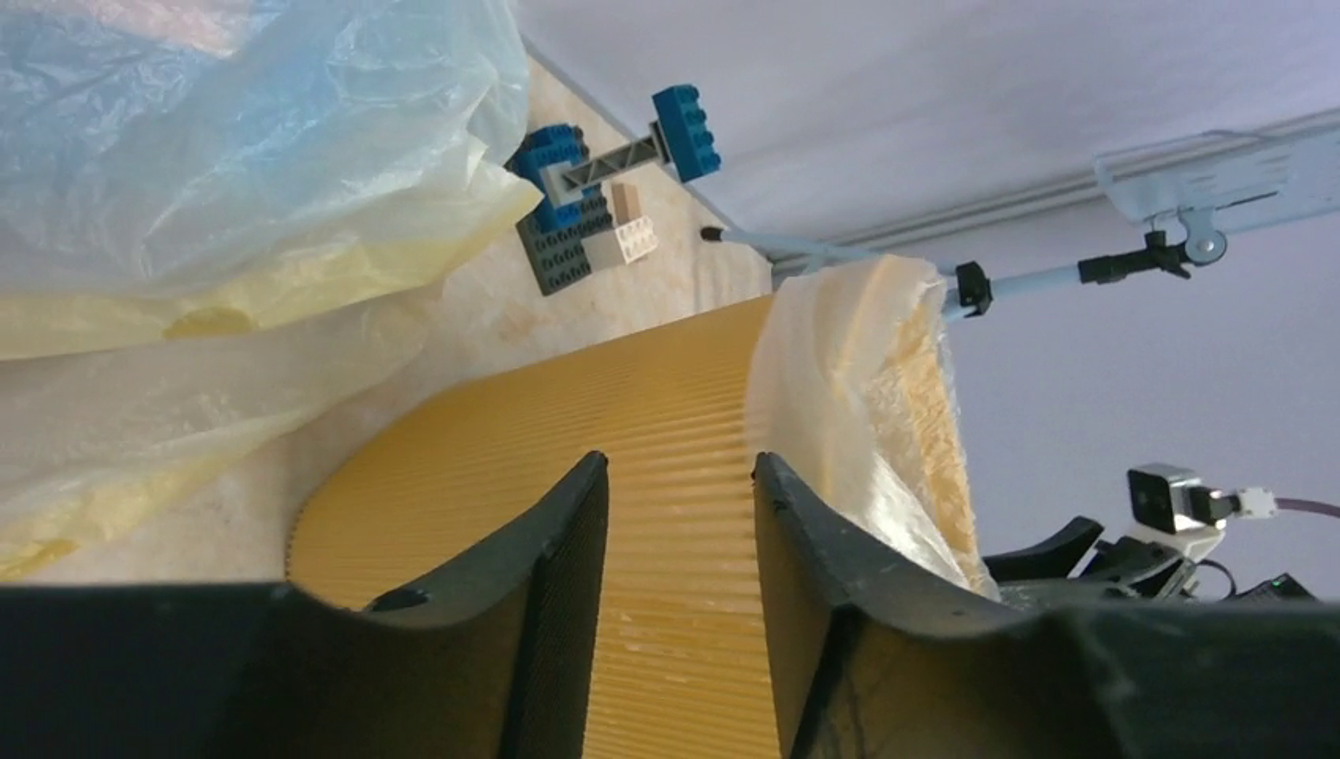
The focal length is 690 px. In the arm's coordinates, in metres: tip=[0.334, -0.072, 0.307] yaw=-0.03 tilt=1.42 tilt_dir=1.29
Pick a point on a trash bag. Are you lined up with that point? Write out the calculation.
Trash bag: at (258, 146)
Where the gripper would land if lowered straight down: (109, 564)
Gap right in the picture ≈ -0.052 m, ignoring height (the point only appears right of the landing spot because of the viewpoint)
Gap up in the picture ≈ 0.109 m
Picture right, in the arm's axes = (cos(yaw), sin(yaw)) = (cos(-0.03), sin(-0.03)) = (1.000, -0.030)
Picture up, in the arm's axes = (-sin(yaw), cos(yaw)) = (0.030, 1.000)
Move = gap right × picture right + gap up × picture up = -0.052 × (1.000, -0.030) + 0.109 × (0.030, 1.000) = (-0.049, 0.111) m
Goal = tip + move = (0.334, -0.072) + (-0.049, 0.111) = (0.285, 0.039) m
Distance to move = √((-0.049)² + 0.111²) = 0.121 m
Lined up (within 0.02 m)? 0.121 ≥ 0.02, so no
